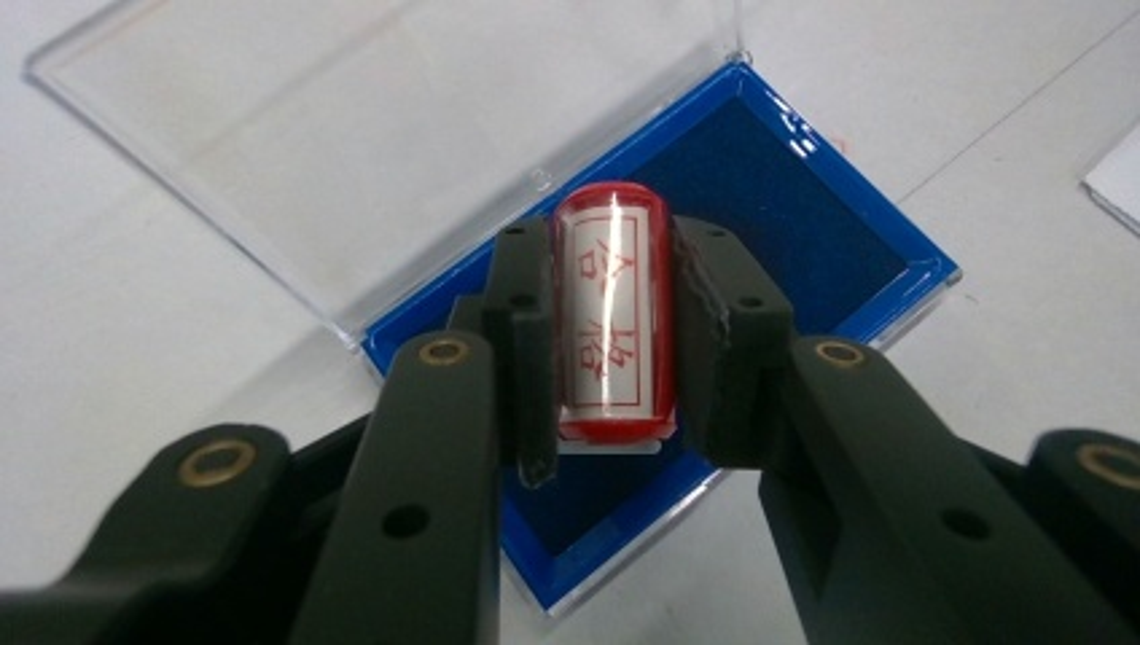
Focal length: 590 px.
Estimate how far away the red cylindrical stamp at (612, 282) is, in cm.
10.7
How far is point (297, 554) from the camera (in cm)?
6.5
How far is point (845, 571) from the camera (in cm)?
6.2
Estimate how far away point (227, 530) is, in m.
0.05
